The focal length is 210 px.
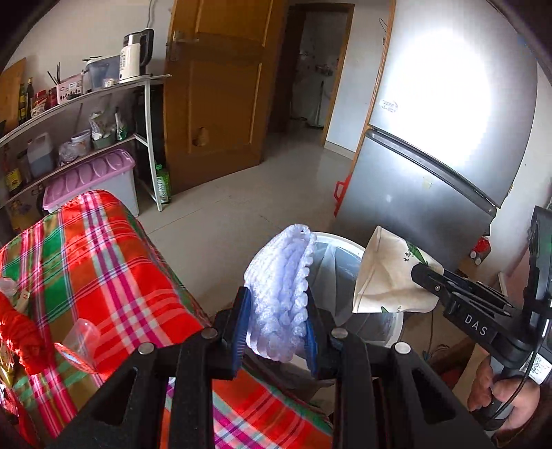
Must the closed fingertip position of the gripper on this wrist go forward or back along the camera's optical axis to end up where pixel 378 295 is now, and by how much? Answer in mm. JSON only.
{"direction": "forward", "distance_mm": 42}

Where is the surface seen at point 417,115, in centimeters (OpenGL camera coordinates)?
(38.5, 32.6, -39.9)

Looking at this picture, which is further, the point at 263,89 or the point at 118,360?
the point at 263,89

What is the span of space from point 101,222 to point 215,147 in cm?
111.7

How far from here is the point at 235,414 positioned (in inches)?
4.73

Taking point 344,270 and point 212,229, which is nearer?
point 344,270

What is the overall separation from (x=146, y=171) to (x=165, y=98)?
436mm

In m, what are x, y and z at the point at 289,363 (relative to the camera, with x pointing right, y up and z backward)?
(0.018, -0.134, -0.199)

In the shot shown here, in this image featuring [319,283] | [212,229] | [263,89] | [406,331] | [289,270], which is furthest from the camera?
[263,89]

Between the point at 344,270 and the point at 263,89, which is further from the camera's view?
the point at 263,89

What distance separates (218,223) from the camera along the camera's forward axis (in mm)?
1055

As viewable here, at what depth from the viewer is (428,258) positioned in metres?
0.163

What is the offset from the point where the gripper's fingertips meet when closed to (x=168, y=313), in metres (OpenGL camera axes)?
(-0.100, -0.038, -0.047)

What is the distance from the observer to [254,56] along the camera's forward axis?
95.3 cm

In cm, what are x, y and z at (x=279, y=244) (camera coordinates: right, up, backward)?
(0.4, -0.4, -11.7)

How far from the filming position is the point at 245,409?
0.410 ft

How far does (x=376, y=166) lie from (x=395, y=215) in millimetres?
159

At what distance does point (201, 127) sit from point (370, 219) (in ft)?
3.311

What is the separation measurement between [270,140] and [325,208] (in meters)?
1.317

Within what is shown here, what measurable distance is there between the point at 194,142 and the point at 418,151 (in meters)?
1.107

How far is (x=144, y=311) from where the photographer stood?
0.556ft

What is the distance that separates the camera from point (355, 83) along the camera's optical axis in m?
1.685

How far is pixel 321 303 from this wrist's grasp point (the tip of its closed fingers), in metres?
0.329

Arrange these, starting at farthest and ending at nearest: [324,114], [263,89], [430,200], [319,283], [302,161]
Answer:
[324,114] > [302,161] > [263,89] > [430,200] > [319,283]

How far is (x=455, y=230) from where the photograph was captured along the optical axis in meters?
0.436

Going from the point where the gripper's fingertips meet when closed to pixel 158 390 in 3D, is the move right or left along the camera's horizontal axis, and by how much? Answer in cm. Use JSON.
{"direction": "left", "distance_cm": 3.8}

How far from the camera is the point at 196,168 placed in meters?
1.189
